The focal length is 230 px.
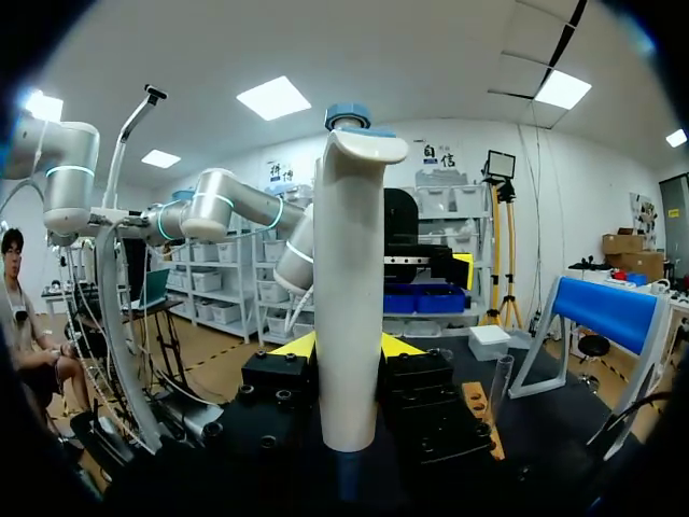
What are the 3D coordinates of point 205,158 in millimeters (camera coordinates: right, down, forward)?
(-2384, -1529, 2985)

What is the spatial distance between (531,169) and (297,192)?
8.942 ft

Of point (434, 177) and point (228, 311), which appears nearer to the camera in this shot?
point (434, 177)

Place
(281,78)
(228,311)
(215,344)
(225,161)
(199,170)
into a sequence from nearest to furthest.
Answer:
1. (281,78)
2. (215,344)
3. (228,311)
4. (225,161)
5. (199,170)

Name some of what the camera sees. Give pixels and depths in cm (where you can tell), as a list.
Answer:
- clear glass tube (500,389)
- rack (477,407): 24.8 cm
- blue-capped pipette (351,291)

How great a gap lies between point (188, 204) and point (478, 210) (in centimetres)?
195.7

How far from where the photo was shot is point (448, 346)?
66.1cm

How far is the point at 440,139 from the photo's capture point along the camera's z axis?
2.259m

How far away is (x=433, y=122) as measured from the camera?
7.460 ft

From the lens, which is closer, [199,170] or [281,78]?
[281,78]

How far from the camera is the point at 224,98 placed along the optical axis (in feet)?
5.476

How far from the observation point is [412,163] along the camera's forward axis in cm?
235.9

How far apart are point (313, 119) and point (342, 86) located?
0.685 meters

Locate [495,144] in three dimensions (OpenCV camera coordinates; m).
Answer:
(1.734, -1.260, 2.063)

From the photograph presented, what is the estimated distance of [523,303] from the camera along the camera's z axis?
1.987m

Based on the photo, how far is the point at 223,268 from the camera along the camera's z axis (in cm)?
308.3

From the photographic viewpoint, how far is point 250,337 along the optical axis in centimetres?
251.8

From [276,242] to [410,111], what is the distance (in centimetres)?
210.4
